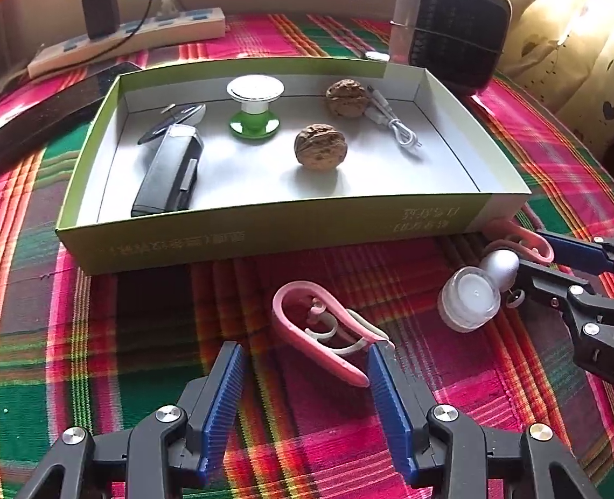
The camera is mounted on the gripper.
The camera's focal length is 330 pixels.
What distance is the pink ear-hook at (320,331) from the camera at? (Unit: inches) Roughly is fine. 5 inches
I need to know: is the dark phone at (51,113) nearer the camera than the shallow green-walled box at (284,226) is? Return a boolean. false
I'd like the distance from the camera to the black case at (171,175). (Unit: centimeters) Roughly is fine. 14 centimeters
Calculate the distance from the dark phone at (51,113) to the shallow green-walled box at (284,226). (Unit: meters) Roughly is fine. 0.24 meters
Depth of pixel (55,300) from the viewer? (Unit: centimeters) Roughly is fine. 13 centimeters
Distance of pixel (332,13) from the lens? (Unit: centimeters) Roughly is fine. 46 centimeters
